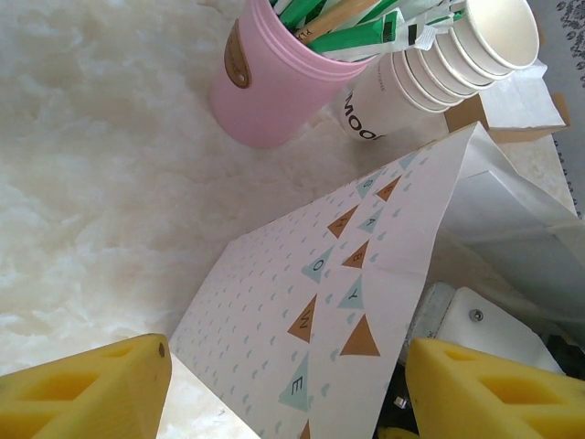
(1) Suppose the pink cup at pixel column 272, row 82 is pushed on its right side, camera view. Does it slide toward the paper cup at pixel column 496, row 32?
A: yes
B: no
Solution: B: no
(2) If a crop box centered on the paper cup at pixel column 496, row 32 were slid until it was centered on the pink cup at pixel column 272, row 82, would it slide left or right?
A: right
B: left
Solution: B: left
